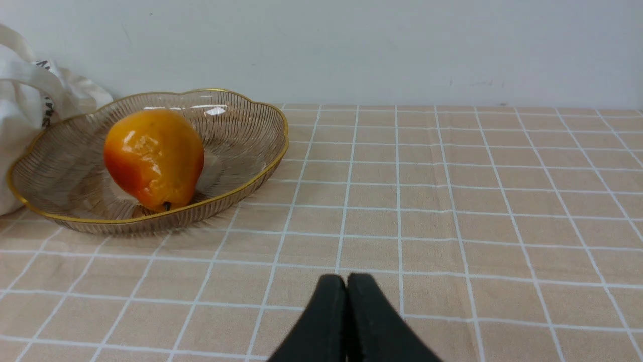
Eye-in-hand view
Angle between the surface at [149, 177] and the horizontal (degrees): 62
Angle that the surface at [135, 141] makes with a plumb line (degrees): 50
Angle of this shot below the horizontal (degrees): 34
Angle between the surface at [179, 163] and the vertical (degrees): 24
